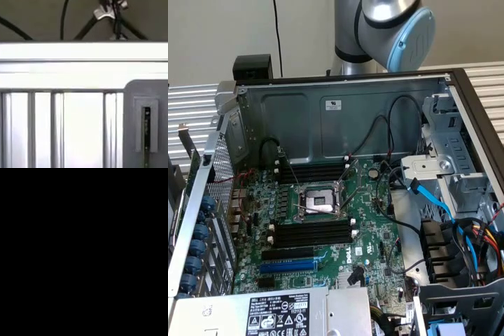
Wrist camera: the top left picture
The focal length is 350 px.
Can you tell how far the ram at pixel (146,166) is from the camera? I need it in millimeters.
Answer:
Its depth is about 235mm.
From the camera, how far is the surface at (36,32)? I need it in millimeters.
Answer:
Somewhere near 1170mm.
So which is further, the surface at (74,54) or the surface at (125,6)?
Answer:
The surface at (125,6) lies farther out.
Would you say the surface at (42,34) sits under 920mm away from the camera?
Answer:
no
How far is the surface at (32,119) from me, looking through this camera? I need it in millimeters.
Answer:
Around 266mm.
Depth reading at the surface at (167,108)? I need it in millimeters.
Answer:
Somewhere near 240mm.
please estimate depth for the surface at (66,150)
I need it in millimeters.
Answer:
Maybe 260mm.
